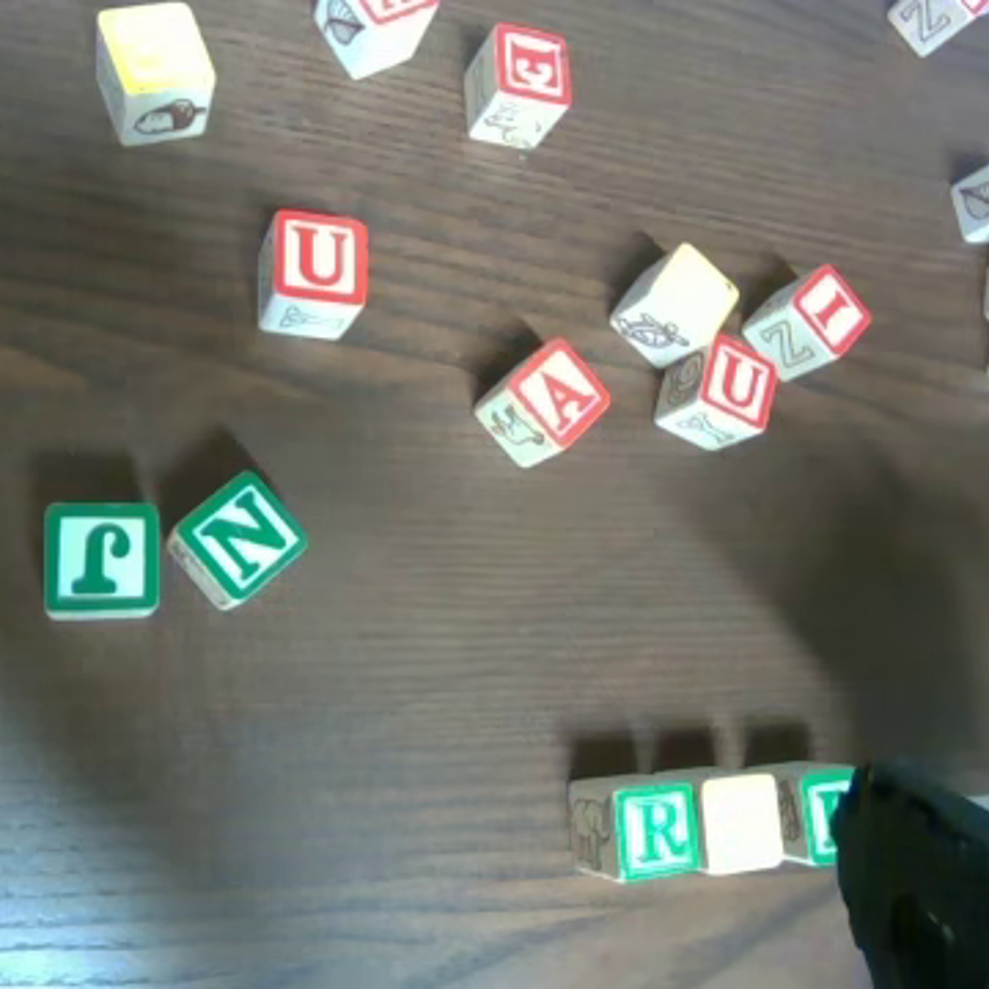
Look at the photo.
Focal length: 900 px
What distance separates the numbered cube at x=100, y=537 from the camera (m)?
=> 0.247 metres
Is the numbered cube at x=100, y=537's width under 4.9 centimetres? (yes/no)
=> yes
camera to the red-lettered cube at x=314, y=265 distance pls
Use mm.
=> 284 millimetres
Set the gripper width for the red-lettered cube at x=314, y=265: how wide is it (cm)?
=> 3.4 centimetres
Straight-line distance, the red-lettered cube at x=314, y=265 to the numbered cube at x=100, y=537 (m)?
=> 0.108 metres
